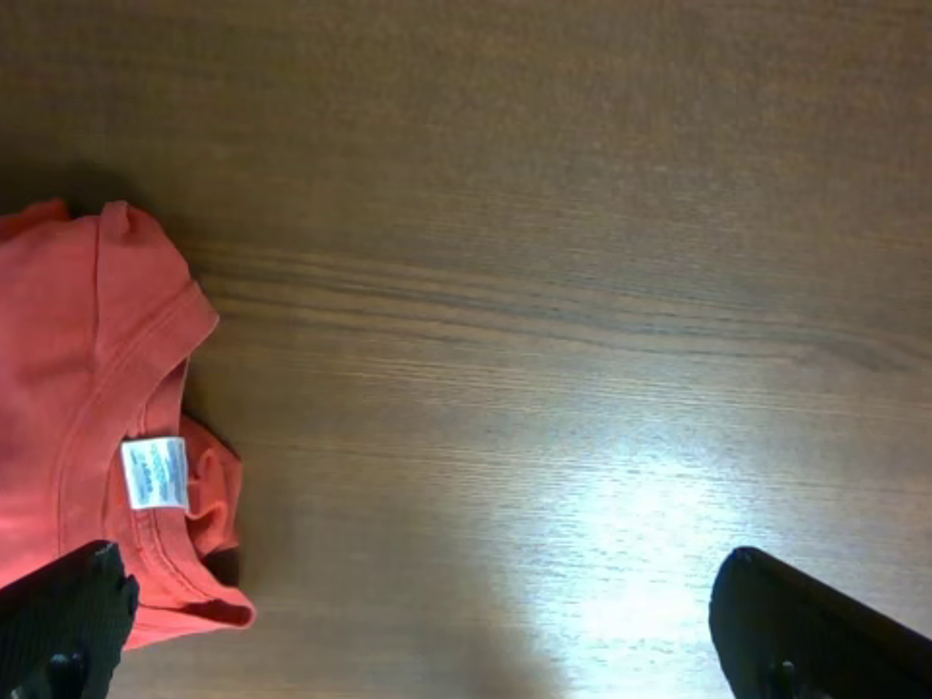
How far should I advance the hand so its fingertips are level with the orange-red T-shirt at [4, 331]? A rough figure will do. 17 centimetres
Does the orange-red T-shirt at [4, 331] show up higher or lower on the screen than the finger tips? Higher
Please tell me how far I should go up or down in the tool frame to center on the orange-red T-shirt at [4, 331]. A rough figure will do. Down: 3 centimetres
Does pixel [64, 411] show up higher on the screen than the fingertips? Yes
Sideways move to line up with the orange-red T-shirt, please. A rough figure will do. Left: 18 centimetres
